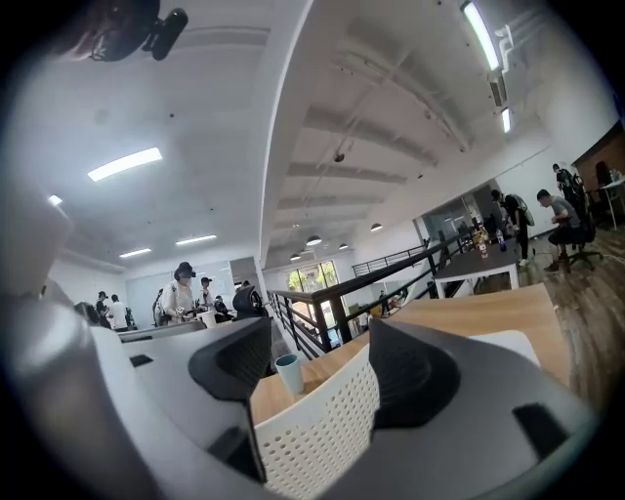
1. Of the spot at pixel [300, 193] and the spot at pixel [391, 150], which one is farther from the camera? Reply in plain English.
Comparing the spot at pixel [300, 193] and the spot at pixel [391, 150], the more distant object is the spot at pixel [300, 193].
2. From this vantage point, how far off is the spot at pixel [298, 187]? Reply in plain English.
The z-distance from the camera to the spot at pixel [298, 187] is 4.43 metres.
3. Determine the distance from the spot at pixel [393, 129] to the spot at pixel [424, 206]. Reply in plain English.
The spot at pixel [393, 129] and the spot at pixel [424, 206] sit about 3.69 metres from each other.
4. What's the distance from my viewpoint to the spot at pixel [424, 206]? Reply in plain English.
Looking through the camera, the spot at pixel [424, 206] is about 5.10 metres away.
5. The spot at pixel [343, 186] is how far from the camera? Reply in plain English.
From the viewpoint of this photo, the spot at pixel [343, 186] is 5.00 metres away.
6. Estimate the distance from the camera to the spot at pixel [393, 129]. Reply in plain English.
The depth of the spot at pixel [393, 129] is 2.71 metres.
